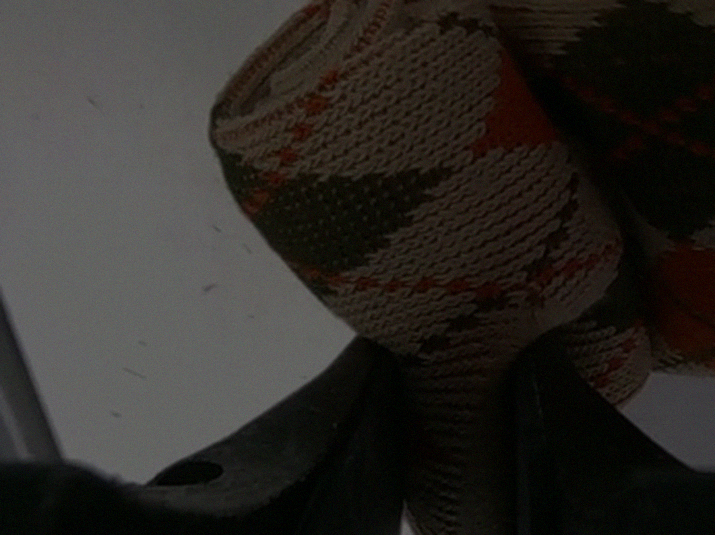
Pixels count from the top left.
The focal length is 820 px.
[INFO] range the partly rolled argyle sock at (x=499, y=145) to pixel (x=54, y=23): 118 mm.
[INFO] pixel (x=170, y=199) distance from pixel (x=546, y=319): 111 mm.
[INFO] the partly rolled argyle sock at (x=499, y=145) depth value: 100 mm.
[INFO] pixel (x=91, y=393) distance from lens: 265 mm.
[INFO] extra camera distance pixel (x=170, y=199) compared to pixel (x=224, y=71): 31 mm.
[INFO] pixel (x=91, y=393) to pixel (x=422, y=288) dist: 185 mm.
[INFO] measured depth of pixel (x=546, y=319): 109 mm.
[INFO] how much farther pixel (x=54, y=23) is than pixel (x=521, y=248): 75 mm.
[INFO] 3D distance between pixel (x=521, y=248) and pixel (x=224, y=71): 84 mm.
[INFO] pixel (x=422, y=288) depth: 106 mm.
